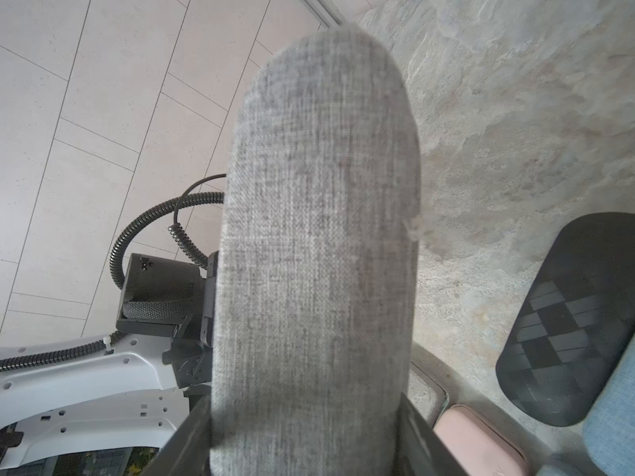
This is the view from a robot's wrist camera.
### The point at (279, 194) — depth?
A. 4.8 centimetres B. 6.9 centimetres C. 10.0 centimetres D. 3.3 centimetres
B.

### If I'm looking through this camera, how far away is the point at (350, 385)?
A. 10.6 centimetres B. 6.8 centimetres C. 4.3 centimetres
B.

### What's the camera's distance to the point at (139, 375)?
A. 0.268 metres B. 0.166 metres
A.

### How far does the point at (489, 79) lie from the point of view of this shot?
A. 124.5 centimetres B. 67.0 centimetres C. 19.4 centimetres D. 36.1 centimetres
D.

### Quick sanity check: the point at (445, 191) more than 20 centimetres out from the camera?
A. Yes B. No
A.

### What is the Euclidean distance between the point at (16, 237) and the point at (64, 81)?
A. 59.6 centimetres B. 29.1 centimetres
B.

